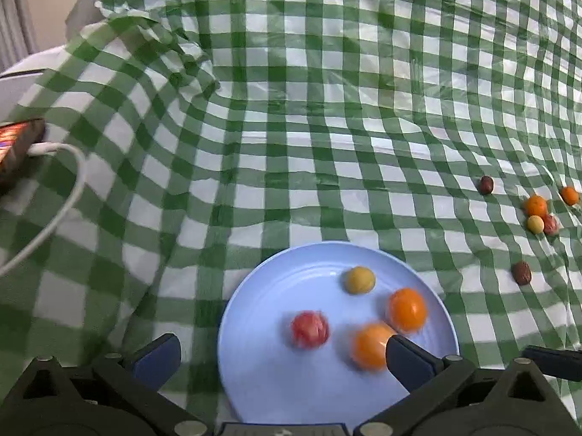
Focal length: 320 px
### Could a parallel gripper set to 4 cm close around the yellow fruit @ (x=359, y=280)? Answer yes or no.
Yes

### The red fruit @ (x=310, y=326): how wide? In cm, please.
~3.0 cm

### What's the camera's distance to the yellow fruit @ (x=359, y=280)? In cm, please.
~27.9 cm

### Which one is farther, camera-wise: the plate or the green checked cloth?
The green checked cloth

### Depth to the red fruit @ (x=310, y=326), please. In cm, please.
~24.2 cm

